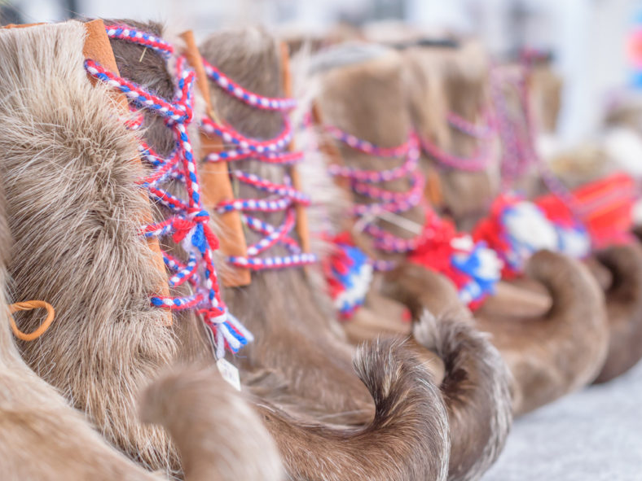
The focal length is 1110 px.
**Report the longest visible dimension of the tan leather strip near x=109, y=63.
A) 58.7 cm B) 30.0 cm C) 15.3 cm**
C

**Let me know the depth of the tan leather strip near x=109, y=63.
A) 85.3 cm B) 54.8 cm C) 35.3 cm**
B

